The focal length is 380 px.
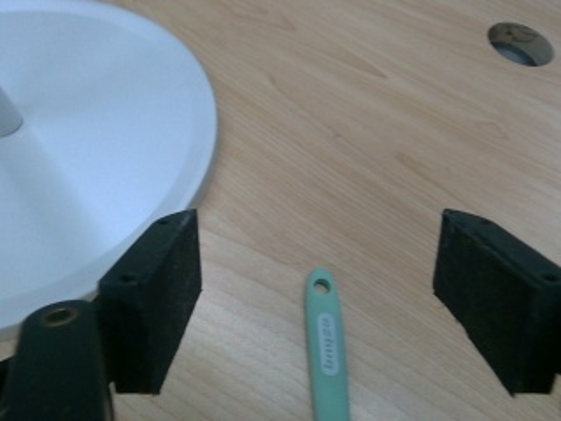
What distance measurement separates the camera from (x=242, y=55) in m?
0.244

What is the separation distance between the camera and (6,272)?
15.4cm

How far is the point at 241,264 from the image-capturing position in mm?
176

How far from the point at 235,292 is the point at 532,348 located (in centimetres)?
12.1

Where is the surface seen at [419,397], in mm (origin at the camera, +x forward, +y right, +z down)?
(154, 57, 76)

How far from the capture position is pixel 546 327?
0.067 m

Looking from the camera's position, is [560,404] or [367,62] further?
[367,62]

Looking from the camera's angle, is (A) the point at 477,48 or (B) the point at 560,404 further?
(A) the point at 477,48

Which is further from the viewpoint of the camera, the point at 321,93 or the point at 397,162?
the point at 321,93

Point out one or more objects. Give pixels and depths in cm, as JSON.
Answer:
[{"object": "green handle", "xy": [328, 346], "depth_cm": 15.5}]

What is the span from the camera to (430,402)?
15.3cm

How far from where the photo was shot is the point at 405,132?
0.223m

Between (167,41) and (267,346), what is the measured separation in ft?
0.600

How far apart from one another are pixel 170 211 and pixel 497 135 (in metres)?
0.194

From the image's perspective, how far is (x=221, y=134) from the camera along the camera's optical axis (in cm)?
21.1

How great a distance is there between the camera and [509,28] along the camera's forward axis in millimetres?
286

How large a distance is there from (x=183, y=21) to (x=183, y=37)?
0.016m

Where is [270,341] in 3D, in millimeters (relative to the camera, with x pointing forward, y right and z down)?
(160, -4, 55)
